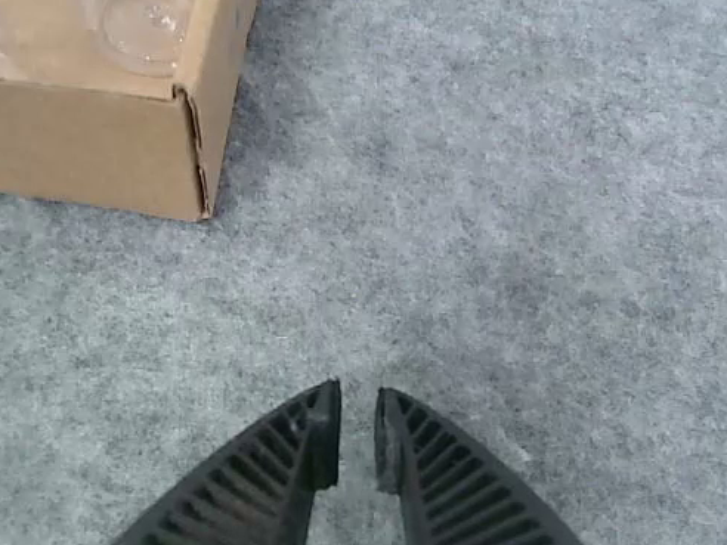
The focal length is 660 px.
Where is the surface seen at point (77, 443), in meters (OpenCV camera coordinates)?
(-0.067, 0.041, 0.162)

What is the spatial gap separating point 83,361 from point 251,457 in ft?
0.258

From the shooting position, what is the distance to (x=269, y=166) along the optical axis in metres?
0.197

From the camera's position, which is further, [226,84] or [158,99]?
[226,84]

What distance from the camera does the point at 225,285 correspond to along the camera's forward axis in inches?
7.14

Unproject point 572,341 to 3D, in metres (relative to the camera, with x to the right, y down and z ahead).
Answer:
(0.060, 0.020, 0.186)

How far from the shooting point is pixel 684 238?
0.204 meters

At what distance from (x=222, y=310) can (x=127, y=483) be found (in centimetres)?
4.7

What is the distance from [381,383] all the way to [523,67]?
0.119 m

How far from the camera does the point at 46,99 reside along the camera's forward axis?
0.465 feet

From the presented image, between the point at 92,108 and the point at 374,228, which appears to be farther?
the point at 374,228

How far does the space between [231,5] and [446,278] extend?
0.090 meters

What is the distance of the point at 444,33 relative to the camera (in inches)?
8.79

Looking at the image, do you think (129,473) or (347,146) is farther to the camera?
(347,146)

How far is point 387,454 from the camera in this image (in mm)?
122

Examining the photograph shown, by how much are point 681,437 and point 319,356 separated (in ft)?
0.337

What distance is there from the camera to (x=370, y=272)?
18.7cm

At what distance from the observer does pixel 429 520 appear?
0.098 m

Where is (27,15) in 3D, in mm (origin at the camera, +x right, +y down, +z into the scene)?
(-92, -71, 193)

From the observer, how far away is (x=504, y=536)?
0.093m

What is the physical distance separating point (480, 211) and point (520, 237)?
14 millimetres
